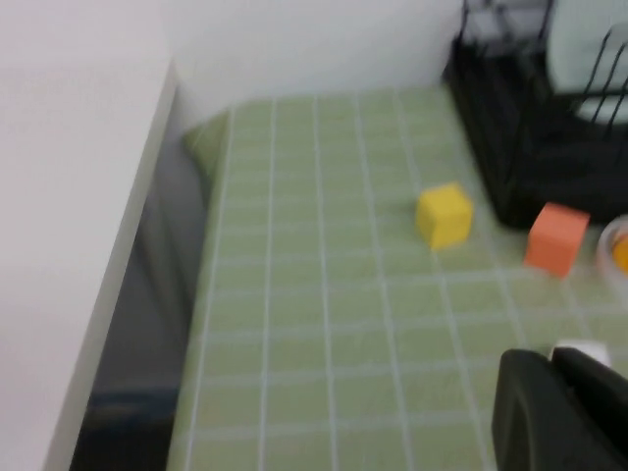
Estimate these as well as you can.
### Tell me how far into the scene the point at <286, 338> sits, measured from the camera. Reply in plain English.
Looks like 485mm.

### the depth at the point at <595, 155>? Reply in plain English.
That's 581mm.

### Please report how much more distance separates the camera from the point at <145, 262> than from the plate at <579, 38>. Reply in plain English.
Depth difference is 304mm.

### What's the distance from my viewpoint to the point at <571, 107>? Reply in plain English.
The camera is 637mm from the point at <571, 107>.

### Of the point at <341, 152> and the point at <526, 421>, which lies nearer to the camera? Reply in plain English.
That would be the point at <526, 421>.

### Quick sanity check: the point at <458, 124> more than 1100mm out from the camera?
no

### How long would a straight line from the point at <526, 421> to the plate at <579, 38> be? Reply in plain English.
Roughly 609mm.

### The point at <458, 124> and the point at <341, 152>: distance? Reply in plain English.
Just about 145mm.

